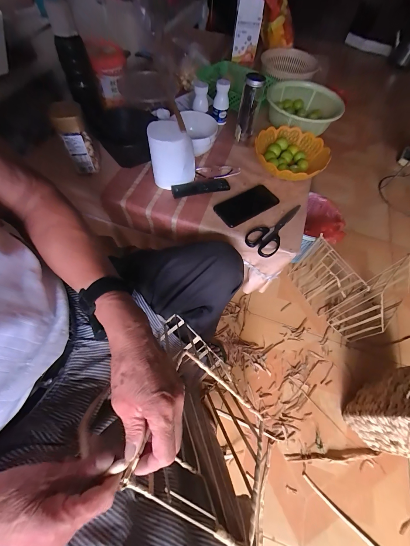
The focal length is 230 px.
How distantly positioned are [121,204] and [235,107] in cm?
54.8

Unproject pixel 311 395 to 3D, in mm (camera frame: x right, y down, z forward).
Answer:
(359, 413, 779)

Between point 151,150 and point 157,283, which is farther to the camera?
point 151,150

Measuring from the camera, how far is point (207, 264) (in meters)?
0.45

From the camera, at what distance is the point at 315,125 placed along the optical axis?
0.68 metres

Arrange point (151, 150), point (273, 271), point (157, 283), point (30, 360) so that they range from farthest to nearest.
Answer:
point (273, 271) > point (151, 150) > point (157, 283) > point (30, 360)

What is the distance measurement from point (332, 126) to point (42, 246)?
1.76m

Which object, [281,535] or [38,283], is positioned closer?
[38,283]

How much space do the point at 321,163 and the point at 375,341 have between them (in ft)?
2.31

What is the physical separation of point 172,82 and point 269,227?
25.66 inches

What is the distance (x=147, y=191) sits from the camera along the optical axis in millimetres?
586

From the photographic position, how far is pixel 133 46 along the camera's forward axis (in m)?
0.99

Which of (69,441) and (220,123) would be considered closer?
(69,441)

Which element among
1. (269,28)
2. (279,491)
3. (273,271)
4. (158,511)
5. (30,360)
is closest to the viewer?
(30,360)

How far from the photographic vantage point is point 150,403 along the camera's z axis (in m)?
0.24

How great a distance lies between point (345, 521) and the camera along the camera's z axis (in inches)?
25.11

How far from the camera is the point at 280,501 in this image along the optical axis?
0.65 meters

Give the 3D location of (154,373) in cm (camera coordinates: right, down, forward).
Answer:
(-5.7, 11.3, 26.0)

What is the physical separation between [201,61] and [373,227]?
1135 millimetres

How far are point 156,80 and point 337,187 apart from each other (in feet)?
3.46

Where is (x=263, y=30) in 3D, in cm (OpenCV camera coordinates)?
(22.3, -92.9, 88.8)

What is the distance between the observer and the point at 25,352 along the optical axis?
0.27 metres

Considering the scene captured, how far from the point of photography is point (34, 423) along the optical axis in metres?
0.30
